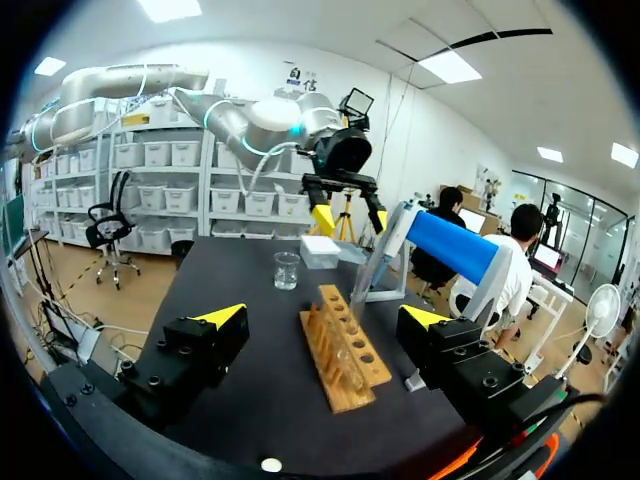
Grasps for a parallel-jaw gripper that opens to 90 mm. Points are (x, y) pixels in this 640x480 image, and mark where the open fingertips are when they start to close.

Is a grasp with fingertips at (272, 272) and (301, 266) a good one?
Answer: Yes

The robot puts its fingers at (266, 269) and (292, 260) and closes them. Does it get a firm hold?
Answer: Yes

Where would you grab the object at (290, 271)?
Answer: [[269, 266], [302, 269]]

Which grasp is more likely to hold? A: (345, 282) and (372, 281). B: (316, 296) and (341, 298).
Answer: A

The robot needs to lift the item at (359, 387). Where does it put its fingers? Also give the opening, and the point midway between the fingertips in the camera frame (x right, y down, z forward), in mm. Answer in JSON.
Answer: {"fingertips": [[340, 280], [376, 280]], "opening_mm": 54, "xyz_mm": [49, 66, 289]}

